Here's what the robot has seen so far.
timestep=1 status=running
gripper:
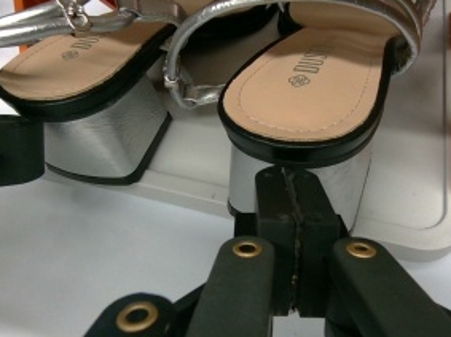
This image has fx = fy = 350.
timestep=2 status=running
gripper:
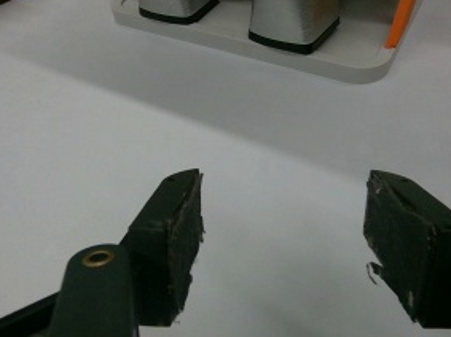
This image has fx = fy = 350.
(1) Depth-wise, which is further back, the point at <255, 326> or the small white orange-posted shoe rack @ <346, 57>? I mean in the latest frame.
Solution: The small white orange-posted shoe rack @ <346, 57>
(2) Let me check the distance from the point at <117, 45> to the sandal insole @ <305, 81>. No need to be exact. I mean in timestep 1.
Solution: 9 centimeters
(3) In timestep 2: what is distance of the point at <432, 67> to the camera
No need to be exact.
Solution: 22 centimeters
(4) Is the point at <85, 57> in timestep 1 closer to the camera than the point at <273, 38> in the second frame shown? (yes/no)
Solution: Yes
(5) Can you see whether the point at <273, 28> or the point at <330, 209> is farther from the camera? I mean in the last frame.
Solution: The point at <273, 28>
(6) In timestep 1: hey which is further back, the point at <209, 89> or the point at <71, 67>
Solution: The point at <209, 89>
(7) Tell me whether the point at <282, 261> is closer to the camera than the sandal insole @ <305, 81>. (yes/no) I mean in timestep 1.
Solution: Yes
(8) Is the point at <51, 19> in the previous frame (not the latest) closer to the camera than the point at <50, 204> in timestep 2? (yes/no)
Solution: Yes
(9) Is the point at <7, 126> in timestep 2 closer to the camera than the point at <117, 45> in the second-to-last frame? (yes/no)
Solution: No
